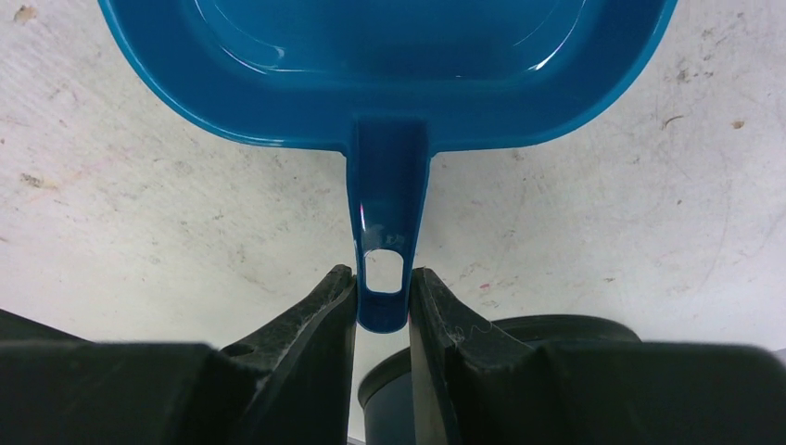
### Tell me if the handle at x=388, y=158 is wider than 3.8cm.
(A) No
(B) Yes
A

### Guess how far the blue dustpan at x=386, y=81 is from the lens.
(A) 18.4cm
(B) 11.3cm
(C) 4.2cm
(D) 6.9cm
B

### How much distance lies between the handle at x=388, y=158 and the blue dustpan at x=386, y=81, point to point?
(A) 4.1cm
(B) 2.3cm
B

